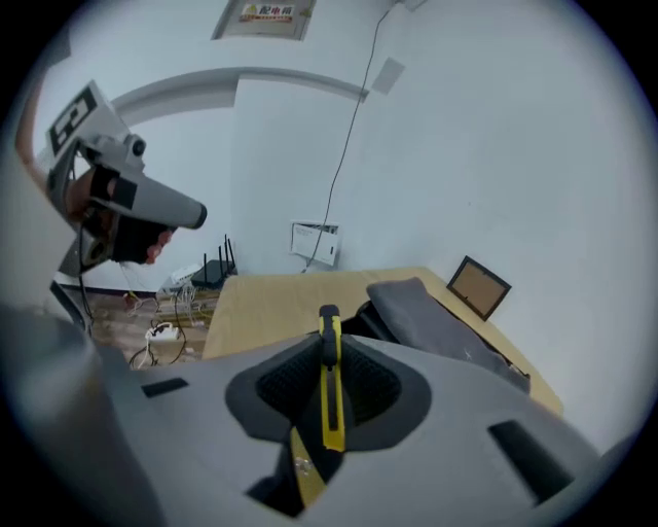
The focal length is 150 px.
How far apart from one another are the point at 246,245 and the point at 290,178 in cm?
47.4

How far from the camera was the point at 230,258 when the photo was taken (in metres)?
0.86

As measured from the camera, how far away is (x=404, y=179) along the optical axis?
1.879 ft

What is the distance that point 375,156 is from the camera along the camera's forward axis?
73.2 centimetres

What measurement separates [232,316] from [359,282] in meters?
0.28

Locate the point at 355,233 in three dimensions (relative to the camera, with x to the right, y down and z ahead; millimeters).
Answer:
(158, -172, 969)

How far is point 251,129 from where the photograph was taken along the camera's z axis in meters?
0.58

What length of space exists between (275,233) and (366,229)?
53.9 centimetres

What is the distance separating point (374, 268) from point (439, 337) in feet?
2.15

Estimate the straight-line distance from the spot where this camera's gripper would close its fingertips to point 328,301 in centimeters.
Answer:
19.7

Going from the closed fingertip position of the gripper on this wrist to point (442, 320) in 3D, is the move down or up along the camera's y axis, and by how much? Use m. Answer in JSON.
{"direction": "down", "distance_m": 0.031}

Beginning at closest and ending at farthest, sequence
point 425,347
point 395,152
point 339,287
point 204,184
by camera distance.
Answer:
point 425,347 → point 339,287 → point 395,152 → point 204,184

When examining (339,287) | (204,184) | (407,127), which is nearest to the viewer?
(339,287)

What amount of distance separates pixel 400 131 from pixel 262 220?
84.2cm

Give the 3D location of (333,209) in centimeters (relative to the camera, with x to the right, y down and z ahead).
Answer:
(2.0, -30.9, 91.7)

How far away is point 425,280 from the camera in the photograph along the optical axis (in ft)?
1.42

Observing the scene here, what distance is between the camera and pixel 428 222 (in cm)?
48.8

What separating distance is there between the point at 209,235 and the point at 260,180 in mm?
476

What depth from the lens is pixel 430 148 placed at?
43.2cm

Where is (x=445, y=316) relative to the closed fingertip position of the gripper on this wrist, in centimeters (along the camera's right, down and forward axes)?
(17.6, 2.9, 8.3)

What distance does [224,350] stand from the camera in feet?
0.57

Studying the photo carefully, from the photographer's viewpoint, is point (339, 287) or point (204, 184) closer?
point (339, 287)

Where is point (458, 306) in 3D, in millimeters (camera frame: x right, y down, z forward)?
(344, 124, 339)

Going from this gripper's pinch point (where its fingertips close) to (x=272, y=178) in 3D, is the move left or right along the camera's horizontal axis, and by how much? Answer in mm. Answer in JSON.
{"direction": "left", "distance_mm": 296}

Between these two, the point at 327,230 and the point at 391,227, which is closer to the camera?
the point at 391,227

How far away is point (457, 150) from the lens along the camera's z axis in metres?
0.34

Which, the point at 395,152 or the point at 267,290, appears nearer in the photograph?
the point at 267,290
